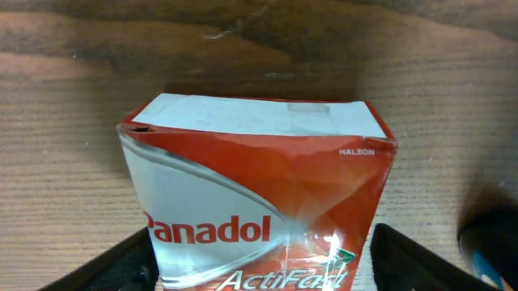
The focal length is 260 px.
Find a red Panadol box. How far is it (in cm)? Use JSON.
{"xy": [259, 186], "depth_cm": 6.6}
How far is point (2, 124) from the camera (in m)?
0.10
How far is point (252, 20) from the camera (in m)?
0.08
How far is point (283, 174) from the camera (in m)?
0.07
